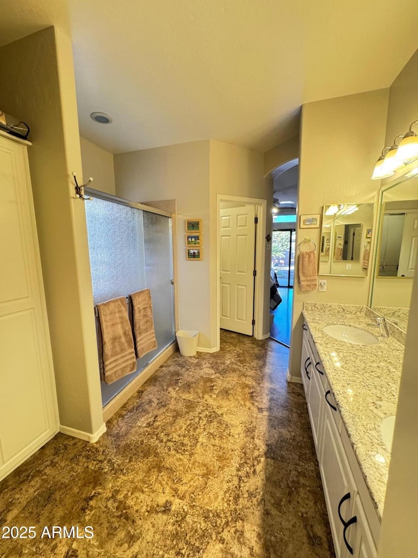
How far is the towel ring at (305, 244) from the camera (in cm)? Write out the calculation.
Edges: (298, 245), (315, 245)
True size ≈ 16.8 cm
Apparent size = 315 - 298 = 17 px
Focal length ≈ 220 px
Distance = focal length × true size / apparent size = 220 × 16.8 / 17 = 217.4 cm
